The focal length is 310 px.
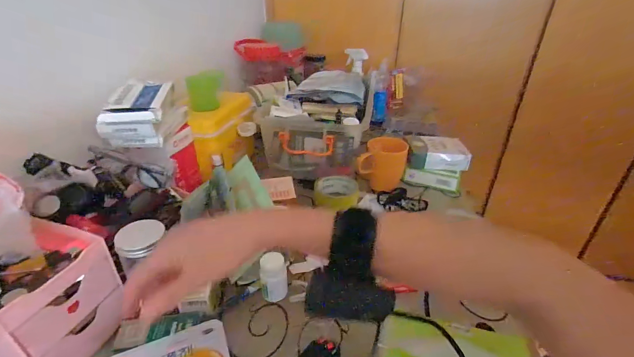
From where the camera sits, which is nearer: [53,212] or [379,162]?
[53,212]

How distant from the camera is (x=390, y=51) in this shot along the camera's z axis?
48.90 inches

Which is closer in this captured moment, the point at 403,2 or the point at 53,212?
the point at 53,212

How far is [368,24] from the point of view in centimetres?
126.3

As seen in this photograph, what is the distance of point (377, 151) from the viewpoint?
67.7cm

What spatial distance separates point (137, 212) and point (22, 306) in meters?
0.201

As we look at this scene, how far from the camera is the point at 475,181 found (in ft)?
3.059

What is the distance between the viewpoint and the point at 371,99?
1.008 metres

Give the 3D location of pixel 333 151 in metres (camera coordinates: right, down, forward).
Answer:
(0.034, -0.056, 0.654)

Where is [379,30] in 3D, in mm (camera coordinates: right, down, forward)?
(251, -593, 1242)

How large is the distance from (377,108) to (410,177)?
41.9 centimetres

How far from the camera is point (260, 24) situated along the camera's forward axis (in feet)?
4.136

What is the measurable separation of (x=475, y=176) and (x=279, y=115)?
0.655 meters

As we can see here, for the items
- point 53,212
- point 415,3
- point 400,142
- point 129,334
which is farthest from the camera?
point 415,3

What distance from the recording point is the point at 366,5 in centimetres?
124.4

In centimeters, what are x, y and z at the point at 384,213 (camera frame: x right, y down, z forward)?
(13.5, 7.0, 61.8)

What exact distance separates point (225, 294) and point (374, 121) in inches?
30.91

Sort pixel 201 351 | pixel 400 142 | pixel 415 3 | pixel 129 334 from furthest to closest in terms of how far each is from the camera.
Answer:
pixel 415 3, pixel 400 142, pixel 129 334, pixel 201 351

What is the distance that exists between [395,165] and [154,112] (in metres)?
0.468

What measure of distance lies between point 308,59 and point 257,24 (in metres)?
0.254

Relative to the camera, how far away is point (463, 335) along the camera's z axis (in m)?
0.325

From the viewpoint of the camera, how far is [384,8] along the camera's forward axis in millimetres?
1207

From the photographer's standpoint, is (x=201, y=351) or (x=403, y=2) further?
(x=403, y=2)
